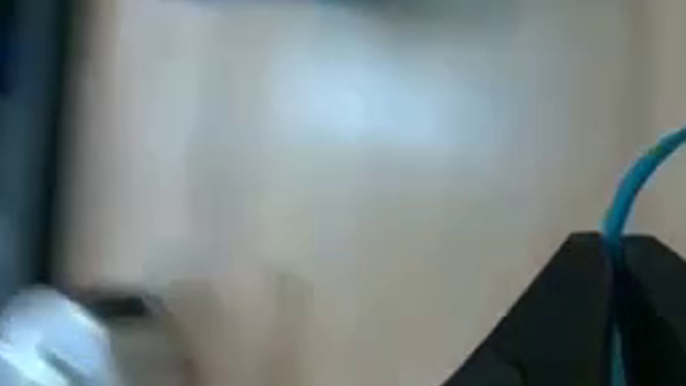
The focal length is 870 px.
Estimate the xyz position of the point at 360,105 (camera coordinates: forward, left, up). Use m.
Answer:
(0.312, -0.007, 0.031)

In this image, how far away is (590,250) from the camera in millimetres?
98

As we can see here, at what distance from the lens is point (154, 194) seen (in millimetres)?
424

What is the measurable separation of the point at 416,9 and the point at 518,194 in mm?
77

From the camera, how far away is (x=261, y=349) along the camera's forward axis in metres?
0.355

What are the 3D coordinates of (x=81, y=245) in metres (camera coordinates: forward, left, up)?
(0.479, 0.127, -0.025)

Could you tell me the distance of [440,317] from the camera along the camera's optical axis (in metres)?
0.279

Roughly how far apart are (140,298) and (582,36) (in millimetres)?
257

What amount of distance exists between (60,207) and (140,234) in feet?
0.284

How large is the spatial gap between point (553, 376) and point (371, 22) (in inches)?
9.88

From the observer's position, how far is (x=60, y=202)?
0.500 meters

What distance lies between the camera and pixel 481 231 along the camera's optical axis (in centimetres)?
26.6

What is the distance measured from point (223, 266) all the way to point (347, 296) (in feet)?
0.262

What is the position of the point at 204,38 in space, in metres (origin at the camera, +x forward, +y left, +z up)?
(0.395, 0.058, 0.068)

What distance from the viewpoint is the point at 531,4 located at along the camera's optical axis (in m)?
0.251

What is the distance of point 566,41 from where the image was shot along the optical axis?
24.1 cm

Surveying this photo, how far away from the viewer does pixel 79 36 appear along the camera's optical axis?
1.614 ft

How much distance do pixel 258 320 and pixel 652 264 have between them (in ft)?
0.906
